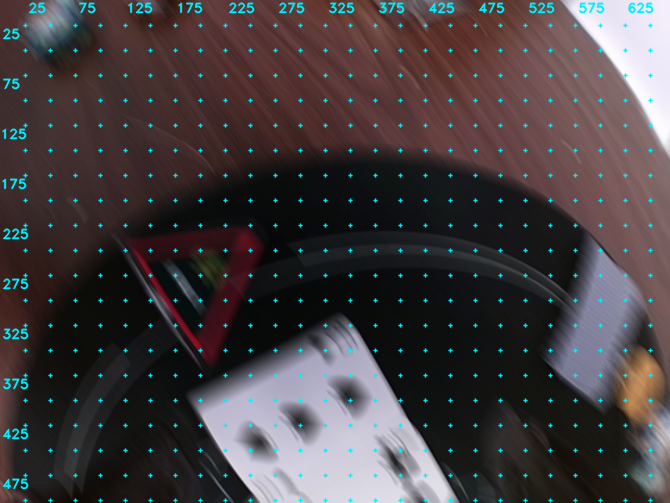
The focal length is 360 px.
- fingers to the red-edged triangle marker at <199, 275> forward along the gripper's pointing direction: 7.2 centimeters.
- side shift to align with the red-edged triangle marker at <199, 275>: Left: 6.6 centimeters.
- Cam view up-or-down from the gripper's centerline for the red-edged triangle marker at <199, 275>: Up.
